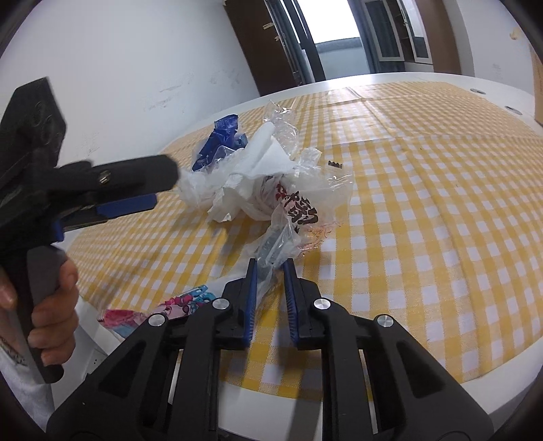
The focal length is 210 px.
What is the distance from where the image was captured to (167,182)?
0.301 feet

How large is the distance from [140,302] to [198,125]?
0.965 m

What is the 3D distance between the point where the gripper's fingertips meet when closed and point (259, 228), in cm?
5.9

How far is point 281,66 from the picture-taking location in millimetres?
1865

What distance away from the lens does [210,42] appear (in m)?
1.259

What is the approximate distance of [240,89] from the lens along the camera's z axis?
173.6cm

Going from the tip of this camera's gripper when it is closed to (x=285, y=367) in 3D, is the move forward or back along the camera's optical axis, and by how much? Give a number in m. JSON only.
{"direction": "back", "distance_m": 0.040}

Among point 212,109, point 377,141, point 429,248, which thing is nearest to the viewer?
point 429,248

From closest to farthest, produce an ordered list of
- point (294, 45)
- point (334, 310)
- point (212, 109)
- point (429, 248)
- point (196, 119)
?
point (334, 310) < point (429, 248) < point (196, 119) < point (212, 109) < point (294, 45)

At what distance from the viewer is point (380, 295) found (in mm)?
101

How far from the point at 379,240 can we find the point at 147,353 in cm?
14.4

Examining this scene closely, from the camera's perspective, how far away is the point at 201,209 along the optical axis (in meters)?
0.248

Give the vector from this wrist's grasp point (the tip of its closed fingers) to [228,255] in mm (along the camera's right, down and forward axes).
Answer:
(-35, -3, 41)

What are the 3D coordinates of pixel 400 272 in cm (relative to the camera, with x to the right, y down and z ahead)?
(7.9, 3.5, 10.6)

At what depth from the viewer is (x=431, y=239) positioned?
0.111m

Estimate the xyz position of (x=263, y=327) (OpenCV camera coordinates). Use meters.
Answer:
(-0.004, 0.067, 0.112)

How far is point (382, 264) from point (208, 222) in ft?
0.572

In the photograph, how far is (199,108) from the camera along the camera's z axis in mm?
1186

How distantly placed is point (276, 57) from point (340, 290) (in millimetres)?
2434

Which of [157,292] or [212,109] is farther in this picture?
[212,109]

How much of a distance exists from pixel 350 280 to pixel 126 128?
99.9cm

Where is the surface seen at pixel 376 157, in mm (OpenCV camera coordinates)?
(120, -65, 207)

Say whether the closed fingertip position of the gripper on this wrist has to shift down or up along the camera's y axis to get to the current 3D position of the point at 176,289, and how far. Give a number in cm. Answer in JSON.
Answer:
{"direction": "down", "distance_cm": 2.7}

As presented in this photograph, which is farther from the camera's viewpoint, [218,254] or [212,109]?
[212,109]

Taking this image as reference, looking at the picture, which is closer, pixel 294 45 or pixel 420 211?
pixel 420 211

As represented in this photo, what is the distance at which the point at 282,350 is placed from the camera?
0.097m

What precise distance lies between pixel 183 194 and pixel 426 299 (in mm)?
226
